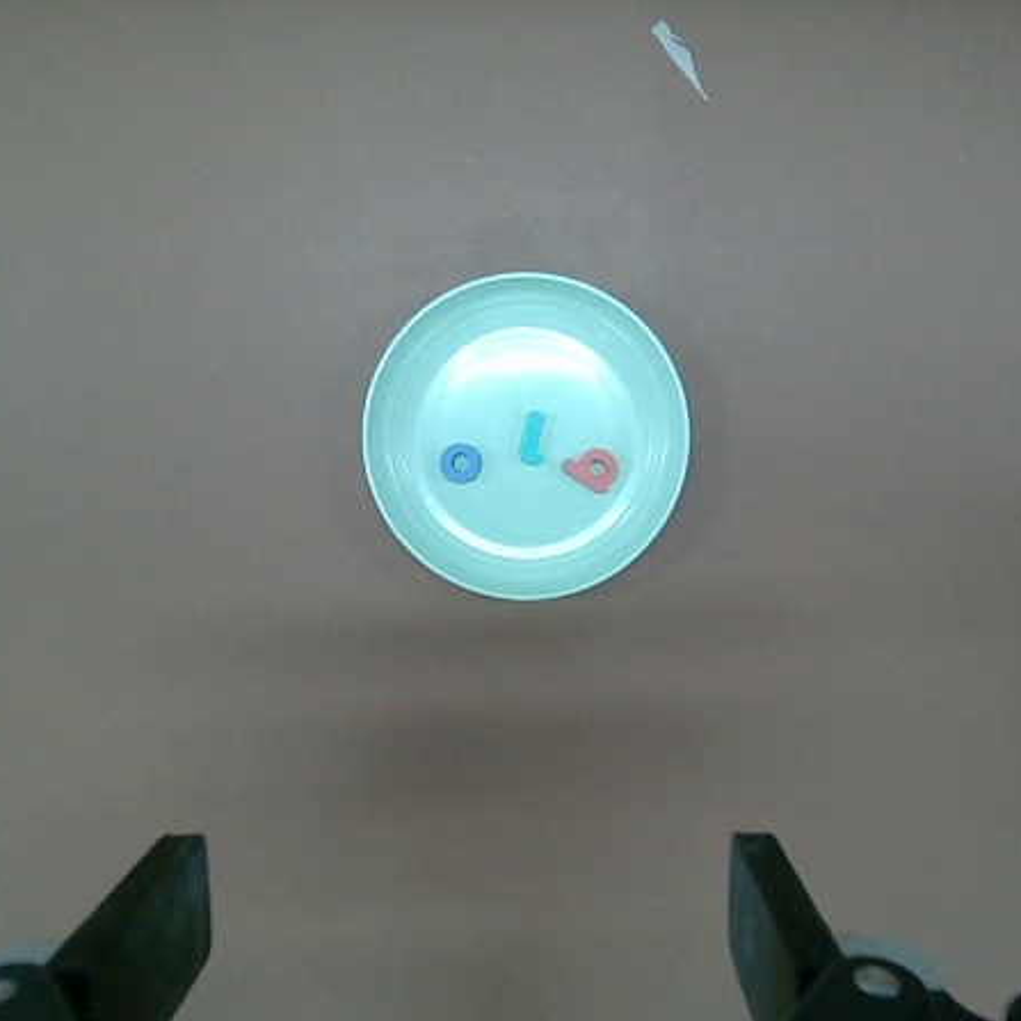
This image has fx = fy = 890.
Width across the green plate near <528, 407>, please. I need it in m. 0.20 m
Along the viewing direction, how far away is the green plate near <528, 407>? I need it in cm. 56 cm
